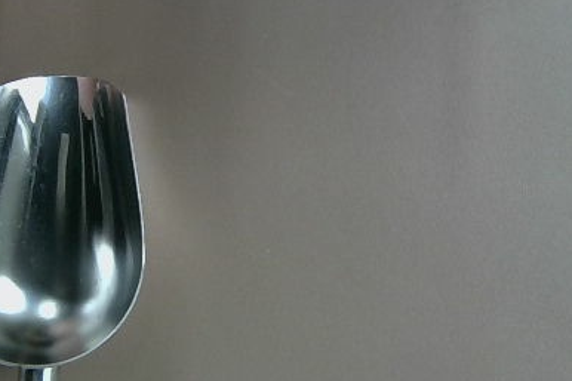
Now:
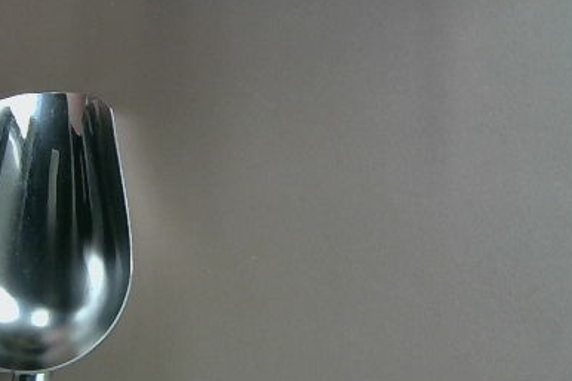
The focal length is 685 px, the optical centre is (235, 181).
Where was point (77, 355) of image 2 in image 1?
[86, 349]
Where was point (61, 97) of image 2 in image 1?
[71, 80]
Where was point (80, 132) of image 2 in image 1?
[91, 118]
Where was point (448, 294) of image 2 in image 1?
[468, 292]
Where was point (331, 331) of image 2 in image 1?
[346, 328]
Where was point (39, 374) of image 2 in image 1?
[46, 368]
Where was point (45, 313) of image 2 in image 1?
[52, 305]
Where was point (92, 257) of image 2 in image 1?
[102, 247]
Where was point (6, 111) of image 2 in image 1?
[14, 95]
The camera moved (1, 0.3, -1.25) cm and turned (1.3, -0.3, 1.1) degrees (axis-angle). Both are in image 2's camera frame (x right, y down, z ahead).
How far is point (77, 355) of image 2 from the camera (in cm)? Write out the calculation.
In image 1: (86, 349)
Lens distortion: small
With the camera's turn undone = (86, 349) rotated by (-1.3, 0.3, -1.1) degrees = (92, 368)
Parallax in x = 92 - 77 = 15 px
Pixels from centre = 92 - 235 = -143 px
Depth = (focal length × move right - pixels from centre × move ahead) / parallax = (685 × 1 - (-143) × (-1.25)) / 15 = (685 - 178.75) / 15 = 506.25 / 15 = 33.8 cm
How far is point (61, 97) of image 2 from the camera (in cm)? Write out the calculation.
In image 1: (71, 80)
Lens distortion: small
With the camera's turn undone = (71, 80) rotated by (-1.3, 0.3, -1.1) degrees = (74, 99)
Parallax in x = 74 - 61 = 13 px
Pixels from centre = 74 - 235 = -161 px
Depth = (focal length × move right - pixels from centre × move ahead) / parallax = (685 × 1 - (-161) × (-1.25)) / 13 = (685 - 201.25) / 13 = 483.75 / 13 = 37.2 cm
